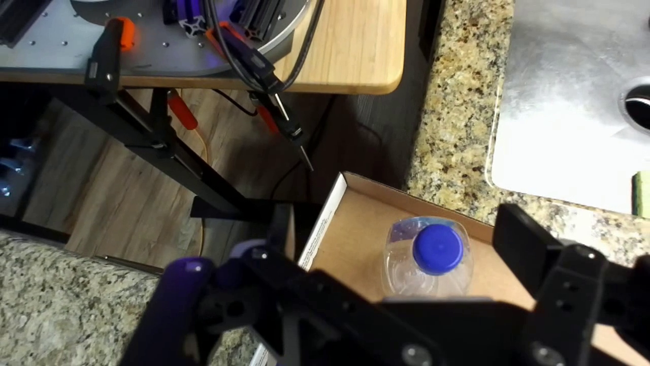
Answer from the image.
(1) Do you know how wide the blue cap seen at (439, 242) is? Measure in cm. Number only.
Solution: 3.1
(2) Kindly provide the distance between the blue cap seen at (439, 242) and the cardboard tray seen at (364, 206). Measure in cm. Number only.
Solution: 19.8
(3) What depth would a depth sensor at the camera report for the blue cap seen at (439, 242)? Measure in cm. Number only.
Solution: 23.6
